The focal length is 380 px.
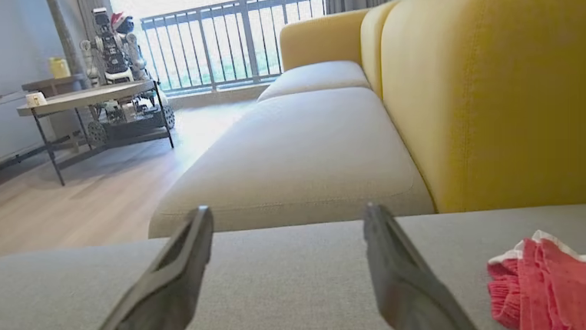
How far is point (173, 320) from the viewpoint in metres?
0.078

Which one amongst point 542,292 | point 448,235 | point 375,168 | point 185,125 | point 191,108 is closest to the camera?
point 542,292

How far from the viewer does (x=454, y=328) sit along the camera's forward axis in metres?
0.070

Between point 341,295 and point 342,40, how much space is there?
107.88 inches

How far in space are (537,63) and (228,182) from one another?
565 millimetres

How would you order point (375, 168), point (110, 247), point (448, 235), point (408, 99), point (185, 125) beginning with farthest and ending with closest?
point (185, 125), point (408, 99), point (375, 168), point (110, 247), point (448, 235)

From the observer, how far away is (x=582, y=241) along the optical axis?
1.360ft

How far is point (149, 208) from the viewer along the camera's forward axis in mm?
1664

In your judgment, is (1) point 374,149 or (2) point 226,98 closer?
(1) point 374,149

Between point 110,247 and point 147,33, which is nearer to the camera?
point 110,247

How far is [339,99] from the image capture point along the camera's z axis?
141.8 centimetres

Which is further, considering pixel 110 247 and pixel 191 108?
pixel 191 108

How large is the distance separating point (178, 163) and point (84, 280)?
1848 mm

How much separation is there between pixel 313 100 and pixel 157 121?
2001mm

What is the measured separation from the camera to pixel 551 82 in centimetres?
54.6

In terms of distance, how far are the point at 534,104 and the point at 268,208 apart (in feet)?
1.496

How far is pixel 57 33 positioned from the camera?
3.407 metres

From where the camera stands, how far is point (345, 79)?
6.340 feet

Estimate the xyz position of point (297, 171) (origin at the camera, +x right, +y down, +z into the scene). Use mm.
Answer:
(9, 15, 776)

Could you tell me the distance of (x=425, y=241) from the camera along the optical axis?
443 mm

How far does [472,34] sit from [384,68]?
954 mm

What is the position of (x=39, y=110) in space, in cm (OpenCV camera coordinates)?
(-139.7, -30.1, 204.9)

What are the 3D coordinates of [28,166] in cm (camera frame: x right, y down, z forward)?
(-194.6, 1.0, 271.3)
